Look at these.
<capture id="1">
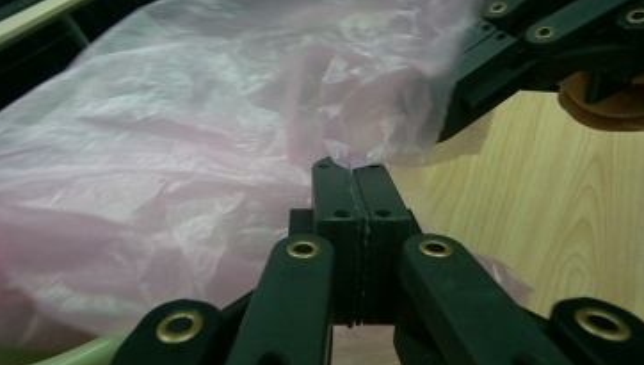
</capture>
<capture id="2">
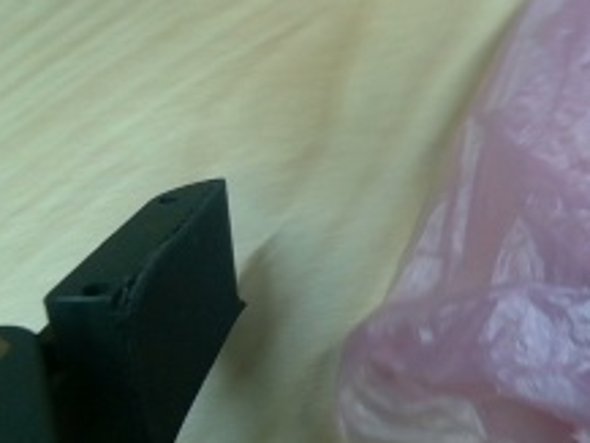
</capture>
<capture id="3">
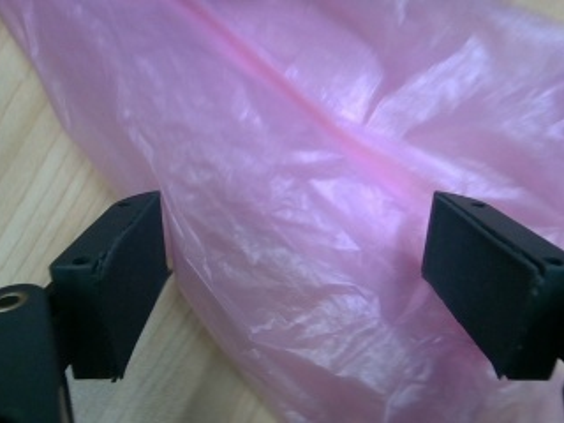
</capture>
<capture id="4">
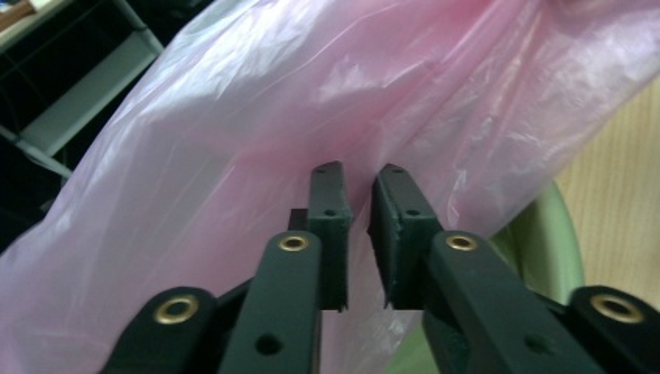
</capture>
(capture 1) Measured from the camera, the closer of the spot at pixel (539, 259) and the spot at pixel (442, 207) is the spot at pixel (539, 259).
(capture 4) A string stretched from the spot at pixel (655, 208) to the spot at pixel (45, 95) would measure 207.1 cm.
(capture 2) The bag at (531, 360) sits 7.9 cm from the camera.
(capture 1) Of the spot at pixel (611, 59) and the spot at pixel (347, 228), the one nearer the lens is the spot at pixel (347, 228).
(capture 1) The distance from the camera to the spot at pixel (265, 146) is 13.9 cm.
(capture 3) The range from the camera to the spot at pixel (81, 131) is 11.5 cm.
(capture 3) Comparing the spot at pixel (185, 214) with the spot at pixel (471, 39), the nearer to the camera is the spot at pixel (185, 214).
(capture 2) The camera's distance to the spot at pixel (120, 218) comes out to 11.8 cm.
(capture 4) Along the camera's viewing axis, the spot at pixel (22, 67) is 145.7 cm out.
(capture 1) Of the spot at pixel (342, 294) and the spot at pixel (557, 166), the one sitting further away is the spot at pixel (557, 166).
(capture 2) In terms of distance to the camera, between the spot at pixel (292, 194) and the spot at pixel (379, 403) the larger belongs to the spot at pixel (292, 194).
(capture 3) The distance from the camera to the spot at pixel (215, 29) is 13.4 cm.
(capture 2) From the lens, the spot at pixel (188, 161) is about 12.0 cm away.
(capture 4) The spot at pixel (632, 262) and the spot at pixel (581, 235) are 3.6 cm apart.
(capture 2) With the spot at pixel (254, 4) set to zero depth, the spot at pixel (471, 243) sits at -4.3 cm.
